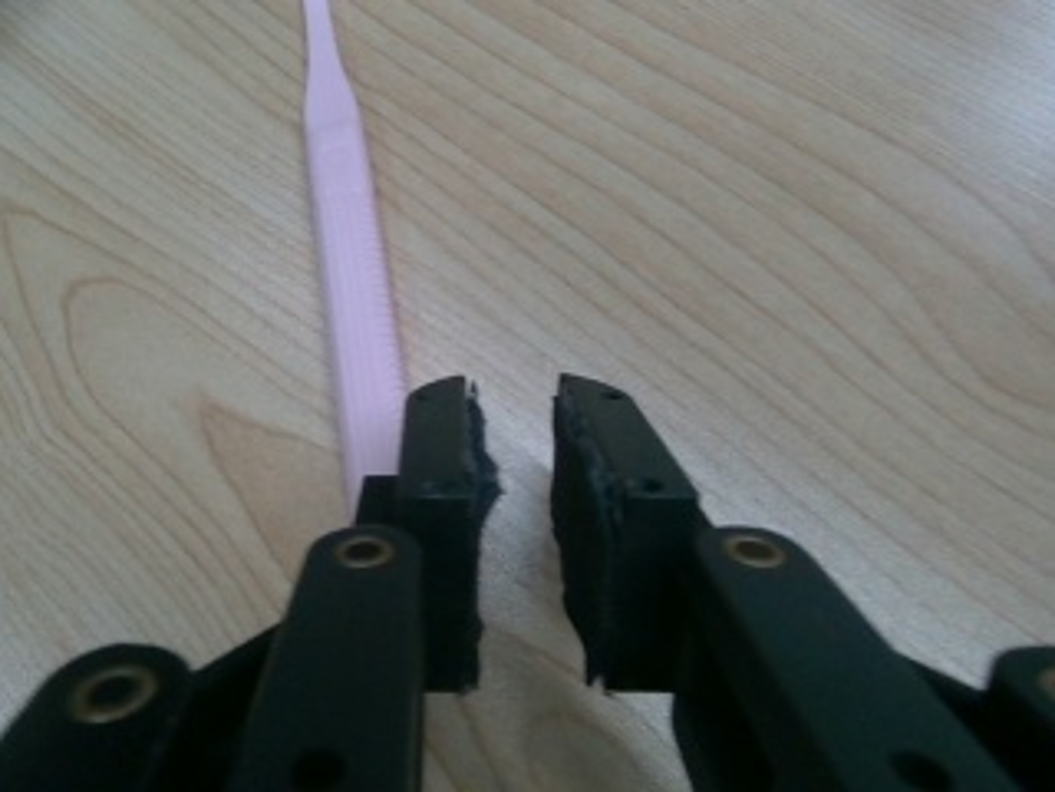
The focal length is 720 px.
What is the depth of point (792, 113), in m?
0.15
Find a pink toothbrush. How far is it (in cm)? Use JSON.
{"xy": [367, 354], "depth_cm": 13.3}
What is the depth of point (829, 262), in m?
0.14
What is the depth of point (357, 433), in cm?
12.7
